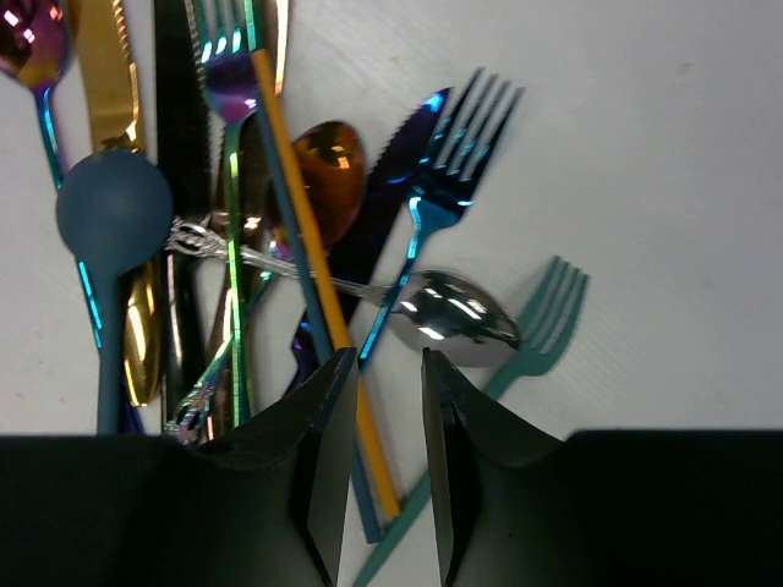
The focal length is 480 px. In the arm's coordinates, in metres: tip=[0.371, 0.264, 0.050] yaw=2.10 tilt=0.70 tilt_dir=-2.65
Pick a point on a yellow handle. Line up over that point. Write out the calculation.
Yellow handle: pixel (306, 245)
Going straight down, the gripper lands at: (385, 326)
Gap right in the image: about -0.029 m
Gap up in the image: about 0.033 m
Image right, in the arm's axes = (cos(yaw), sin(yaw)) = (cos(2.10), sin(2.10)) = (-0.505, 0.863)
Image up, in the arm's axes = (-sin(yaw), cos(yaw)) = (-0.863, -0.505)
Move = gap right * image right + gap up * image up = -0.029 * (-0.505, 0.863) + 0.033 * (-0.863, -0.505) = (-0.014, -0.042) m
New position = tip + move = (0.371, 0.264) + (-0.014, -0.042) = (0.357, 0.222) m
Length of the move = sqrt((-0.014)^2 + (-0.042)^2) = 0.044 m
Lined up already (within 0.02 m)? 0.044 >= 0.02, so no
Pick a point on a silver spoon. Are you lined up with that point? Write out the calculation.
Silver spoon: pixel (453, 318)
Going straight down, the gripper lands at: (385, 326)
Gap right in the image: about 0.025 m
Gap up in the image: about 0.006 m
Image right, in the arm's axes = (cos(yaw), sin(yaw)) = (cos(2.10), sin(2.10)) = (-0.505, 0.863)
Image up, in the arm's axes = (-sin(yaw), cos(yaw)) = (-0.863, -0.505)
Move = gap right * image right + gap up * image up = 0.025 * (-0.505, 0.863) + 0.006 * (-0.863, -0.505) = (-0.018, 0.019) m
New position = tip + move = (0.371, 0.264) + (-0.018, 0.019) = (0.353, 0.283) m
Length of the move = sqrt((-0.018)^2 + 0.019^2) = 0.026 m
Lined up (within 0.02 m)? 0.026 >= 0.02, so no
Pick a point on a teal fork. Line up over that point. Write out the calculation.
Teal fork: pixel (551, 312)
Going straight down, the gripper lands at: (385, 326)
Gap right in the image: about 0.066 m
Gap up in the image: about 0.006 m
Image right, in the arm's axes = (cos(yaw), sin(yaw)) = (cos(2.10), sin(2.10)) = (-0.505, 0.863)
Image up, in the arm's axes = (-sin(yaw), cos(yaw)) = (-0.863, -0.505)
Move = gap right * image right + gap up * image up = 0.066 * (-0.505, 0.863) + 0.006 * (-0.863, -0.505) = (-0.039, 0.054) m
New position = tip + move = (0.371, 0.264) + (-0.039, 0.054) = (0.332, 0.318) m
Length of the move = sqrt((-0.039)^2 + 0.054^2) = 0.067 m
Lined up already (within 0.02 m)? 0.067 >= 0.02, so no
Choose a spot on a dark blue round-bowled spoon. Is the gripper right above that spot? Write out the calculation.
Dark blue round-bowled spoon: pixel (114, 208)
Going straight down, the gripper lands at: (385, 326)
Gap right in the image: about -0.096 m
Gap up in the image: about 0.047 m
Image right, in the arm's axes = (cos(yaw), sin(yaw)) = (cos(2.10), sin(2.10)) = (-0.505, 0.863)
Image up, in the arm's axes = (-sin(yaw), cos(yaw)) = (-0.863, -0.505)
Move = gap right * image right + gap up * image up = -0.096 * (-0.505, 0.863) + 0.047 * (-0.863, -0.505) = (0.008, -0.107) m
New position = tip + move = (0.371, 0.264) + (0.008, -0.107) = (0.379, 0.157) m
Length of the move = sqrt(0.008^2 + (-0.107)^2) = 0.107 m
Lined up (within 0.02 m)? 0.107 >= 0.02, so no
